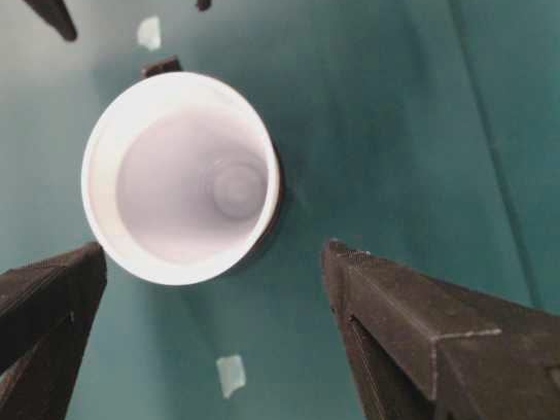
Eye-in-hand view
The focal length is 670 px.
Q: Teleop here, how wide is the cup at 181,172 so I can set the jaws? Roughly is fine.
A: Width-wise, the cup at 181,172 comes in at 3 inches.
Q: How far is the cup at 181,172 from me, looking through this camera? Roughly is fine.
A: From the lens, the cup at 181,172 is about 12 inches away.
